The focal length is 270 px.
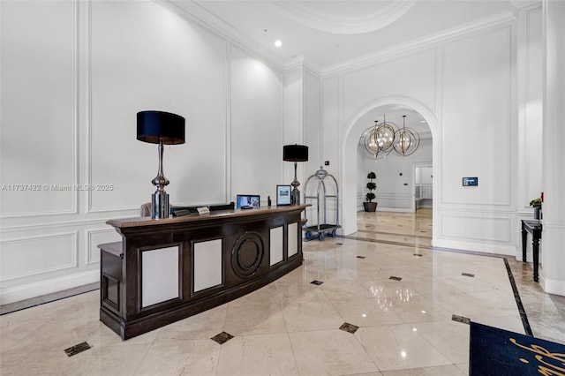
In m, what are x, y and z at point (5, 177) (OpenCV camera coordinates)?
(-2.91, -0.11, 2.81)

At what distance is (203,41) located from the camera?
188 inches

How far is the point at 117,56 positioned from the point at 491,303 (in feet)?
18.0

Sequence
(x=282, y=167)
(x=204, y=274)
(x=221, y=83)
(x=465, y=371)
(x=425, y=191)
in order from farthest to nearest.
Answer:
(x=425, y=191) → (x=282, y=167) → (x=221, y=83) → (x=204, y=274) → (x=465, y=371)

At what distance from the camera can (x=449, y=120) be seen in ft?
17.6

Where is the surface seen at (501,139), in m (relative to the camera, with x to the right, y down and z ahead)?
(3.97, -0.89, 4.84)

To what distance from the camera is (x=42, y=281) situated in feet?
10.1

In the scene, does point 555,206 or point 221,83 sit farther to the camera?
point 221,83

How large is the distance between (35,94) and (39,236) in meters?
1.60

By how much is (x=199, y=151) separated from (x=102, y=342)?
10.1 ft

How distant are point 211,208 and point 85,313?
5.35 feet

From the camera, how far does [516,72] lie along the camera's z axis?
4613mm

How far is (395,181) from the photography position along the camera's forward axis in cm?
1329

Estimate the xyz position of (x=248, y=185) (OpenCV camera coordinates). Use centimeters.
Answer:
(-71, -5, 561)

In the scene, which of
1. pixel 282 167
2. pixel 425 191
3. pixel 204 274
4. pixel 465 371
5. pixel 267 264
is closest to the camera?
pixel 465 371

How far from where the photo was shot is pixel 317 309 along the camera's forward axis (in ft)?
9.08

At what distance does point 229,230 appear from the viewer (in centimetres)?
293

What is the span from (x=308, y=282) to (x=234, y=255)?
1.16 meters

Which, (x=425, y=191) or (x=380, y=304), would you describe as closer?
(x=380, y=304)

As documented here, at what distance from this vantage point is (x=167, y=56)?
4.23 m

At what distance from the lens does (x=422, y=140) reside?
41.5 ft

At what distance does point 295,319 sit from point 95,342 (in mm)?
1686
